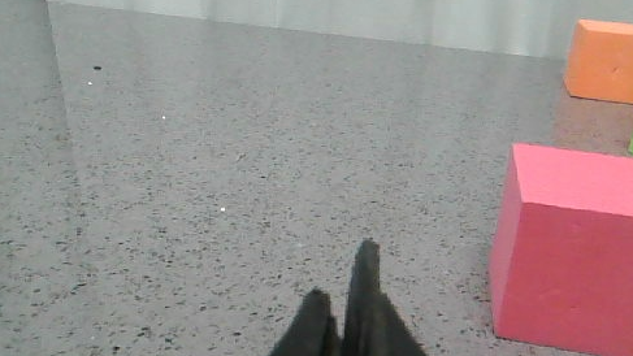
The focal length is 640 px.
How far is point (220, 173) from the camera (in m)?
0.372
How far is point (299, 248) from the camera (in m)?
0.301
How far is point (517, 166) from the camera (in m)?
0.257
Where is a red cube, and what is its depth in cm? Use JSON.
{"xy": [593, 241], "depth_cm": 22.8}
